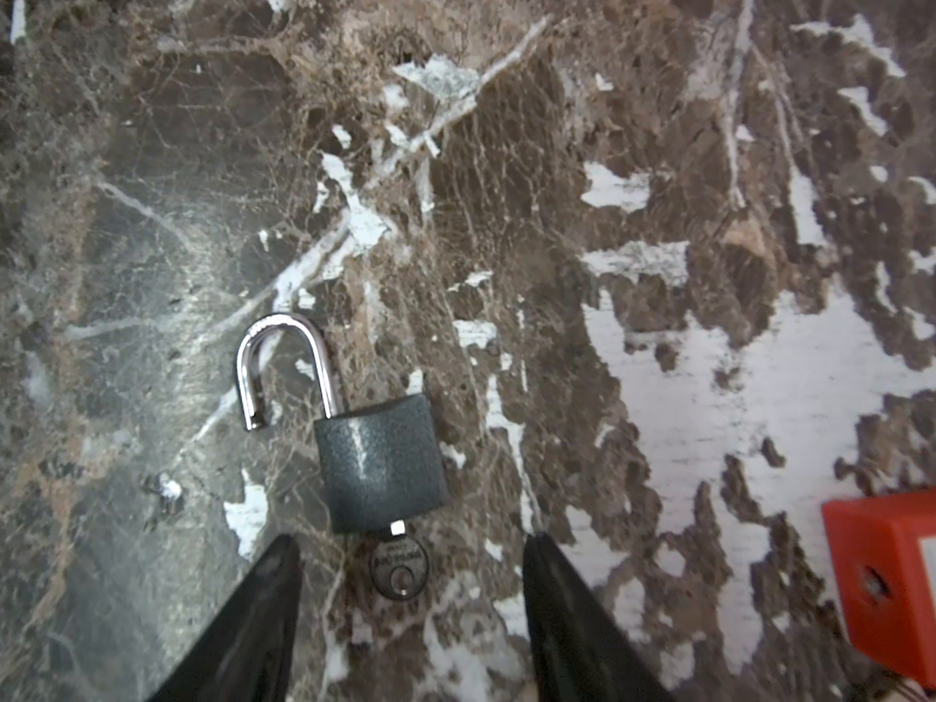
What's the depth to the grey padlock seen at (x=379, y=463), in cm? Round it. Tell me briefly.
The range from the camera to the grey padlock seen at (x=379, y=463) is 12 cm.

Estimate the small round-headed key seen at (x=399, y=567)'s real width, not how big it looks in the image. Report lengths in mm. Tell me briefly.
The true width of the small round-headed key seen at (x=399, y=567) is 16 mm.

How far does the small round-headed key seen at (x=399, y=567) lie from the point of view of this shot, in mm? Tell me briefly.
The distance from the camera to the small round-headed key seen at (x=399, y=567) is 124 mm.

